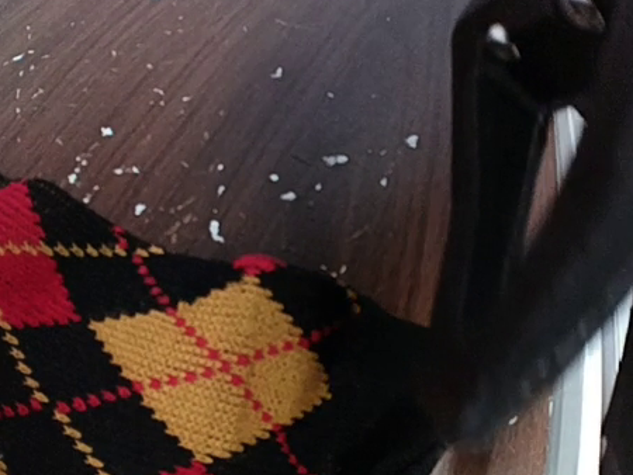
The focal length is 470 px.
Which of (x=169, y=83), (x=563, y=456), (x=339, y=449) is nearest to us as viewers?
(x=339, y=449)

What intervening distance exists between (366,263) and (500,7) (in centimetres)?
7.8

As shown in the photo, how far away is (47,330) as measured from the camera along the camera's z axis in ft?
0.28

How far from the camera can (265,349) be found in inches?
3.85

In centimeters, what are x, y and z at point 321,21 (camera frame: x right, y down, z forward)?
(0.0, -8.9, 18.3)

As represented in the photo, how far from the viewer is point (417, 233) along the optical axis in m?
0.14

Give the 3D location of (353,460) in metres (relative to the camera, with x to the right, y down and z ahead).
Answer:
(0.007, 0.048, 0.093)

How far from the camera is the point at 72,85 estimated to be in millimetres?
132

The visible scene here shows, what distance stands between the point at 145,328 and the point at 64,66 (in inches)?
3.84

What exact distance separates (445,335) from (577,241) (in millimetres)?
28

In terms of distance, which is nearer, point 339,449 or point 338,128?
point 339,449

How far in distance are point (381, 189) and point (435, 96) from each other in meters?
0.06

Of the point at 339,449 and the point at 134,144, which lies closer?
the point at 339,449

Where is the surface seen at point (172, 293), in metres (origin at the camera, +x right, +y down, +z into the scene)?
(-0.031, 0.011, 0.097)

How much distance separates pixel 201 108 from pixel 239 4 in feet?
0.21

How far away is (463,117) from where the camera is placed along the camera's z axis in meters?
0.08

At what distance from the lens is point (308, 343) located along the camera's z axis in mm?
102

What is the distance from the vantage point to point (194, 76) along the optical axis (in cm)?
14.7

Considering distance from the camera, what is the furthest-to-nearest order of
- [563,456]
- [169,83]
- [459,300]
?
[169,83], [563,456], [459,300]

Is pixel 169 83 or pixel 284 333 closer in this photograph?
pixel 284 333

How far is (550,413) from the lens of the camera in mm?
125

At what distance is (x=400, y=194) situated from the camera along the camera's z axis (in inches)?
5.79

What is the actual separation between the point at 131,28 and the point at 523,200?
144mm
